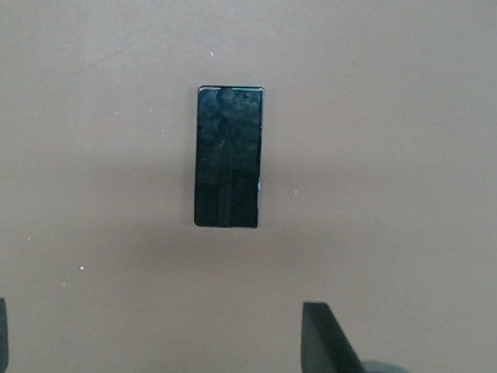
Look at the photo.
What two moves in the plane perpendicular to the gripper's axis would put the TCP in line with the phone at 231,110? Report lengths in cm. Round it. Shift 6 cm right and 4 cm up.
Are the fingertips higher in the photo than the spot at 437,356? Yes.
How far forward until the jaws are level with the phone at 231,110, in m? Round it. The phone at 231,110 is 0.39 m ahead.
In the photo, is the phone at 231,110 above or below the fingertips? The phone at 231,110 appears above the fingertips in the photo.
